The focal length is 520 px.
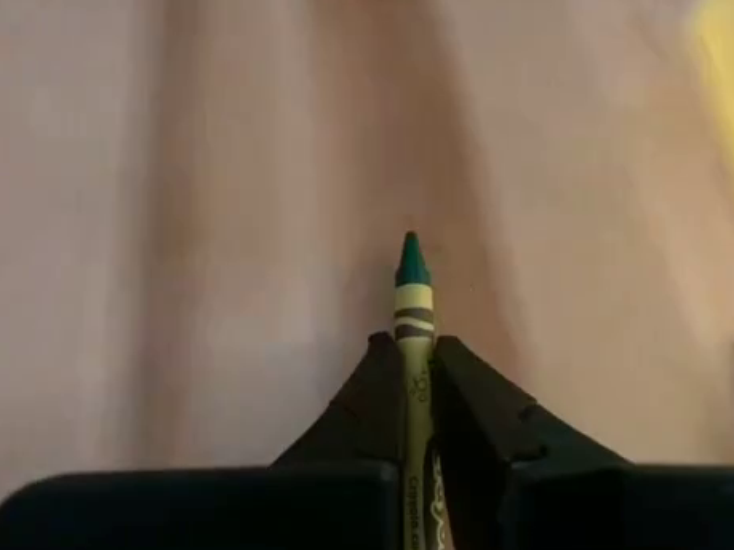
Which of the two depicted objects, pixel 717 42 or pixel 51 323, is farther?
pixel 717 42

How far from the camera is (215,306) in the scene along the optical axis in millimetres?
117

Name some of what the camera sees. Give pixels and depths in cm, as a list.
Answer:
- green crayon (413, 288): 10.7 cm

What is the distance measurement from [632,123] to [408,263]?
8.7 centimetres

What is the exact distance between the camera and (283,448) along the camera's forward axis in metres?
0.107

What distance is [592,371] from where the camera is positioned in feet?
0.387

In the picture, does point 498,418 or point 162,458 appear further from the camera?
point 162,458

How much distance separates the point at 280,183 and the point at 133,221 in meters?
0.036

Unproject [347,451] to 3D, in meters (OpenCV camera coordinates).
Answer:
(-0.002, 0.021, 0.061)

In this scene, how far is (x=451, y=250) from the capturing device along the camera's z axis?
0.418 feet

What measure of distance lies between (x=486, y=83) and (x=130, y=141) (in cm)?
9.9

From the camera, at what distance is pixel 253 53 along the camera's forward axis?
147mm

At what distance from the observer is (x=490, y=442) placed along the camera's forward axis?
6.4cm

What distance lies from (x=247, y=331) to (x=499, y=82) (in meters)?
0.101

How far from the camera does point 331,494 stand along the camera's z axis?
3.4 cm

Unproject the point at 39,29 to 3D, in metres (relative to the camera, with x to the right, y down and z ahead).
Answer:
(-0.092, -0.069, 0.145)

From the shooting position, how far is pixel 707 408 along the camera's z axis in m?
0.116

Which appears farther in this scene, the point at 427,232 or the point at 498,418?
the point at 427,232
